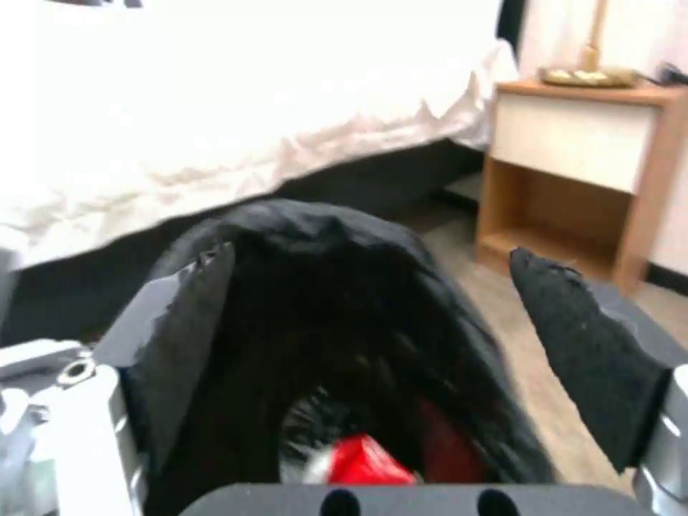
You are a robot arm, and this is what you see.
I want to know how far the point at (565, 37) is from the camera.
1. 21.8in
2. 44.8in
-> 2
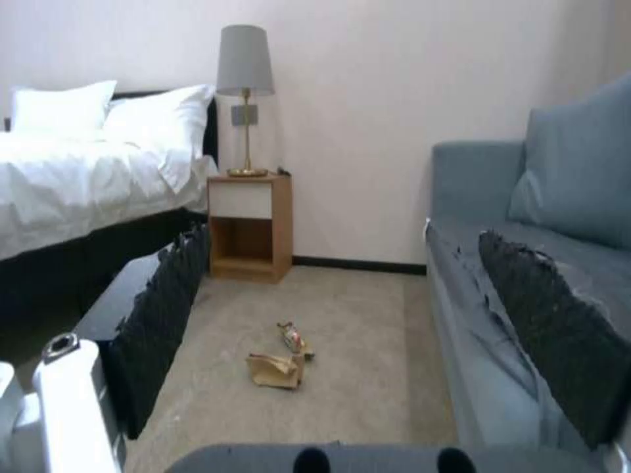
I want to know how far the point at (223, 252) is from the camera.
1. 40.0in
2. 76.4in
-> 2
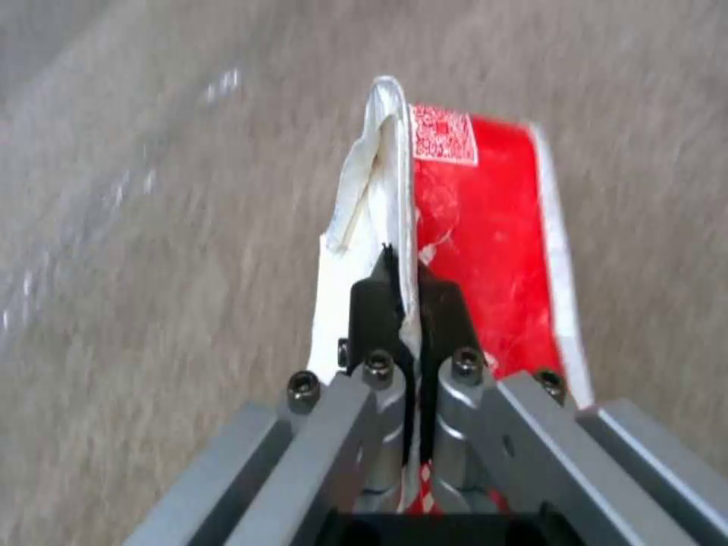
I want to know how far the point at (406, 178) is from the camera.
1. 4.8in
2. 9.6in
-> 1
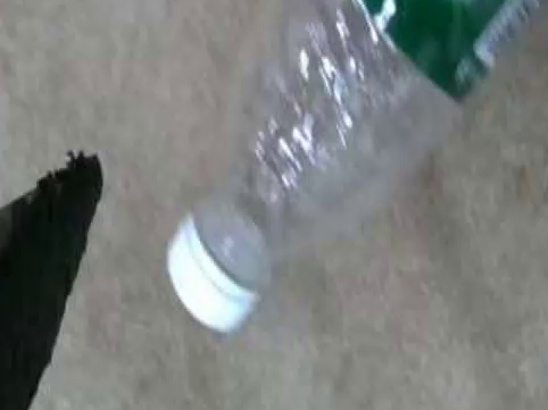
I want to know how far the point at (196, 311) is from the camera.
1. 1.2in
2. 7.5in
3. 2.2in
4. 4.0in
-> 2
